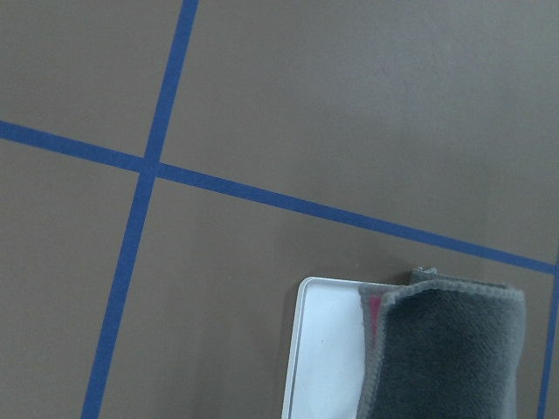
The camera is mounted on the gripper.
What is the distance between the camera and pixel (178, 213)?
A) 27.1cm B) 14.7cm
A
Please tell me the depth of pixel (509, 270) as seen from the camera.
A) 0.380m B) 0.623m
A
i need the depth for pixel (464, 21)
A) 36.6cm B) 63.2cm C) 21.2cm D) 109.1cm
A
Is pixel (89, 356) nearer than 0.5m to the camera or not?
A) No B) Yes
B
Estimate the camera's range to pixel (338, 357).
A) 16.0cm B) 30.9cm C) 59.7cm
B
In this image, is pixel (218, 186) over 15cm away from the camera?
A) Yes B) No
A
